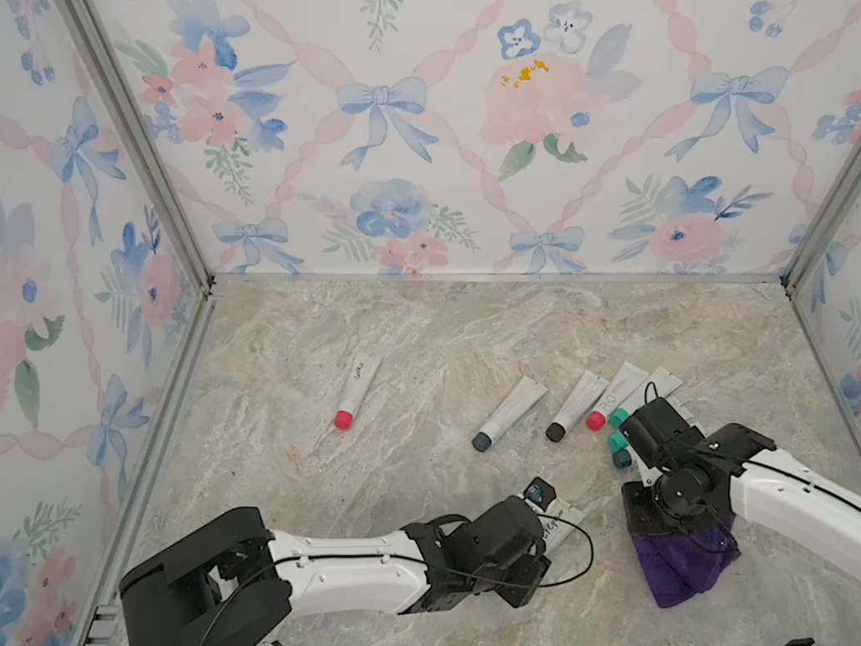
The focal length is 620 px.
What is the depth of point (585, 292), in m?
1.213
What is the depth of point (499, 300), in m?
1.206
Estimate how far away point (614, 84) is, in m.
0.956
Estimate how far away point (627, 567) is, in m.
0.879
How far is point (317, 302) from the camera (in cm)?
119.3
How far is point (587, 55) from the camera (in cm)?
92.9
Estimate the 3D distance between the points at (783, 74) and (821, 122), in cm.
12.5
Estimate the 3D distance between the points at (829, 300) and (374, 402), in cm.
87.7
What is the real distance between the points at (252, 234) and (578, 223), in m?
0.624
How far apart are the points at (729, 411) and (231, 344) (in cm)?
88.9
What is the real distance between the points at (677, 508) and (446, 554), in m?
0.265
